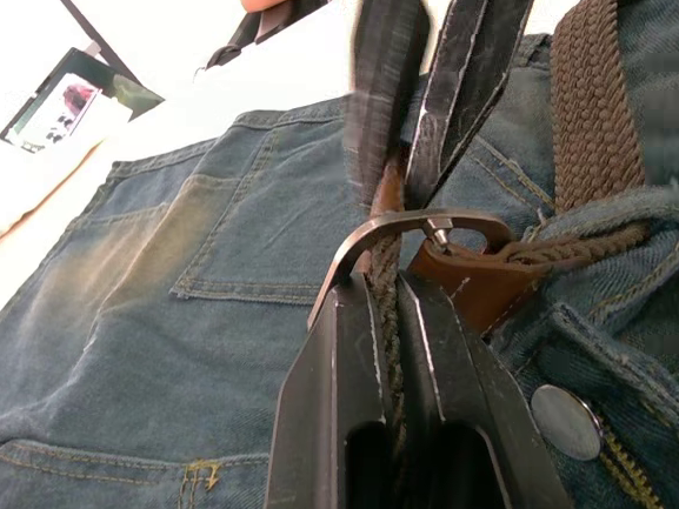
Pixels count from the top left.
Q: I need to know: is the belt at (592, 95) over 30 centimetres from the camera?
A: no
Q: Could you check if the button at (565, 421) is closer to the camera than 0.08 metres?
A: no
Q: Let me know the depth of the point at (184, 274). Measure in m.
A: I'd say 0.264 metres.
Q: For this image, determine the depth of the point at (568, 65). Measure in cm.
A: The point at (568, 65) sits about 17.6 centimetres away.
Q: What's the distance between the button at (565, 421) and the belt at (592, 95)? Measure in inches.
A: Roughly 4.6 inches in a straight line.
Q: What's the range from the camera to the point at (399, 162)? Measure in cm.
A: Depth: 10.0 centimetres.
